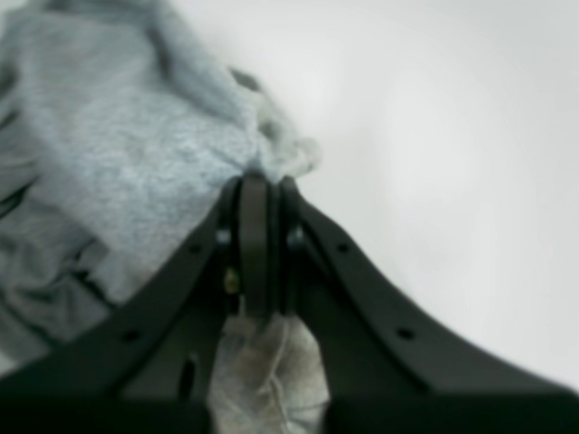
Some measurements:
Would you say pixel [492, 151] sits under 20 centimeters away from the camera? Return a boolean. false
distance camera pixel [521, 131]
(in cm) 29.4 centimeters
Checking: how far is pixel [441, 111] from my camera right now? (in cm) 29.2 centimeters
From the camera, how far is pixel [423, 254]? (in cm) 25.1 centimeters
